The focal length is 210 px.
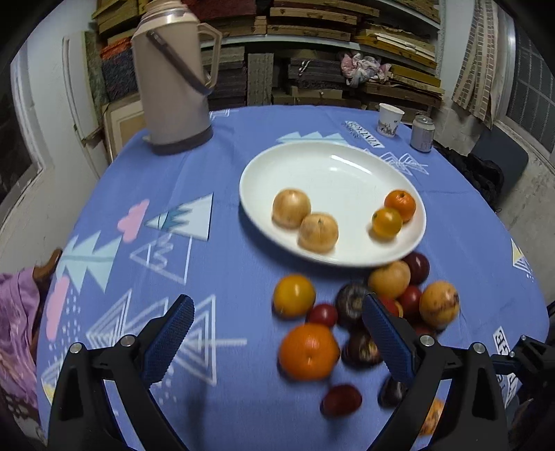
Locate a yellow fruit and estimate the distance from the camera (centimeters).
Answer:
(294, 295), 17.2 centimeters

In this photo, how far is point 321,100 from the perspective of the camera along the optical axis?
1.21m

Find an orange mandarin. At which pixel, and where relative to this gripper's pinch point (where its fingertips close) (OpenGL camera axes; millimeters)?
[401, 205], offset (156, 74, -108)

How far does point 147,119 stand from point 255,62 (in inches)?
41.98

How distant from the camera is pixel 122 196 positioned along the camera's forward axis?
1.017ft

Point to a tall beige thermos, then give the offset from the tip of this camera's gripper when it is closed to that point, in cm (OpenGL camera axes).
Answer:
[173,80], offset (-20.1, 33.4, -16.1)

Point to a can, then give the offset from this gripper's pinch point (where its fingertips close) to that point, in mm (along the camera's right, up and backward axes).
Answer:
(422, 134), offset (370, 297, -279)

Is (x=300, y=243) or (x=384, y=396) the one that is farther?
(x=300, y=243)

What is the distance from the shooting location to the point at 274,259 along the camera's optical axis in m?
0.23

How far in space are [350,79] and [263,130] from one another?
1.08 meters

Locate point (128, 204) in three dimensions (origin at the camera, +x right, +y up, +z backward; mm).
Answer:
(-257, 54, -296)

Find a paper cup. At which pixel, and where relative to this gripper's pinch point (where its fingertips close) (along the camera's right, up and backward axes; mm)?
(390, 120), offset (298, 343, -318)

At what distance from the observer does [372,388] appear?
0.463ft

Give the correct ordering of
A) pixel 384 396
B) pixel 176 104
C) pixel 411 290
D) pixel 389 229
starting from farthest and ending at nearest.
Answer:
pixel 176 104, pixel 389 229, pixel 411 290, pixel 384 396

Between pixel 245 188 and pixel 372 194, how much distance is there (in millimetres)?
191

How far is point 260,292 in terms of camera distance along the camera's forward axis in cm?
20.8

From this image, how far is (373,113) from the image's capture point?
0.62m

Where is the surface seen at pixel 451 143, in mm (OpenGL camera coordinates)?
(1385, 746, -1168)

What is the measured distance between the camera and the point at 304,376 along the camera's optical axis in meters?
0.13

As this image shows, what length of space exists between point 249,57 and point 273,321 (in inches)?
56.74

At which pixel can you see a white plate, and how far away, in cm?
(333,163), 34.8 cm

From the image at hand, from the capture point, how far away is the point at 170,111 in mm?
340

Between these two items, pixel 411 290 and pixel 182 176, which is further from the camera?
pixel 182 176
